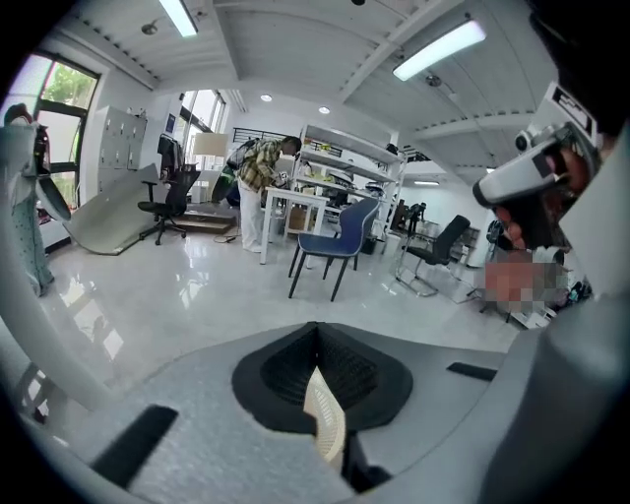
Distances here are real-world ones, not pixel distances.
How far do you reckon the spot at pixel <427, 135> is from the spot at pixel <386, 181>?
It comes to 1.55 m.
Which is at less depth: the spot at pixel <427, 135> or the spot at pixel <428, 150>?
That would be the spot at pixel <427, 135>.
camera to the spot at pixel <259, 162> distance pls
I'd say 1.31 m.
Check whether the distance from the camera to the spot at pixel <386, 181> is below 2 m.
no
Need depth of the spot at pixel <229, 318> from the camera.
Somewhere near 0.79 m.
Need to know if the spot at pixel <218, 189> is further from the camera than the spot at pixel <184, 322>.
yes
